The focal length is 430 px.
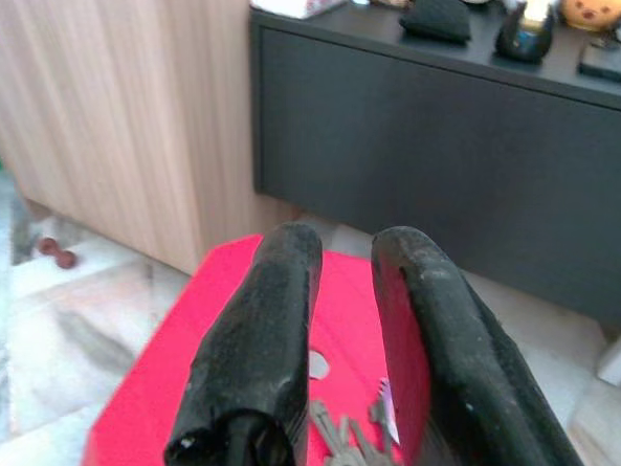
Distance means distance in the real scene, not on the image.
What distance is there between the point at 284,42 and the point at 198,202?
0.930ft

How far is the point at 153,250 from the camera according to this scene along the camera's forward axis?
850 millimetres

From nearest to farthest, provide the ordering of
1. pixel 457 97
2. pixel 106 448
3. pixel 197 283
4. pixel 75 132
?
pixel 106 448, pixel 197 283, pixel 457 97, pixel 75 132

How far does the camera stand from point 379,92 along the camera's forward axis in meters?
0.605

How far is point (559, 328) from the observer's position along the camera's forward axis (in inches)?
35.43

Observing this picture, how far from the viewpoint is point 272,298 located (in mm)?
65

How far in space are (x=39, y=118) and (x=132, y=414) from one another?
685 mm

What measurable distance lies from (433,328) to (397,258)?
0.021 m

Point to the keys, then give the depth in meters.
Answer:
(348, 451), 0.271 meters

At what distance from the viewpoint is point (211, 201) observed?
72.3 cm

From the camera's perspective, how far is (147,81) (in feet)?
1.898

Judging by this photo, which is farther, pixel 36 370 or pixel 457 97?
pixel 36 370

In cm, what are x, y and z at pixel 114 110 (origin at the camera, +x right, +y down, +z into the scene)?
(-30.2, -18.9, 64.7)

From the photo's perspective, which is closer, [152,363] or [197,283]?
[152,363]

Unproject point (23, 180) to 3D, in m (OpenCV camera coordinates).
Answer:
(-0.638, -0.117, 0.937)

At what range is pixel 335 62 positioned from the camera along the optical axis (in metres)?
0.606

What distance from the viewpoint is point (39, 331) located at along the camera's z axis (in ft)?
2.706

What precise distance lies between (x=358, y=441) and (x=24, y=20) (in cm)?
72.8
